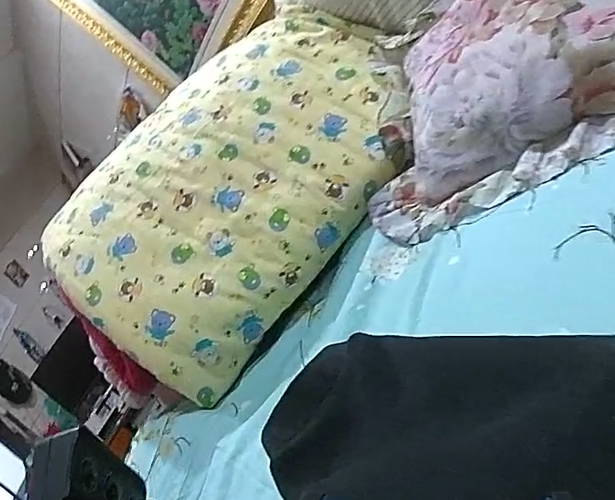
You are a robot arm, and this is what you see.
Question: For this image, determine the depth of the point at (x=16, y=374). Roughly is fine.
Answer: Maybe 260 centimetres.

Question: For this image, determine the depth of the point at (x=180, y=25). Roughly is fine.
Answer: Maybe 130 centimetres.

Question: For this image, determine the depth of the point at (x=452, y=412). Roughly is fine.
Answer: Maybe 28 centimetres.

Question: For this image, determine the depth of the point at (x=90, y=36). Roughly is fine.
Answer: Maybe 157 centimetres.

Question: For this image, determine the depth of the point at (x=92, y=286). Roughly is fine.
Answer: Maybe 59 centimetres.

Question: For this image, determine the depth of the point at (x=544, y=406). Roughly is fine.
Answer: Maybe 22 centimetres.

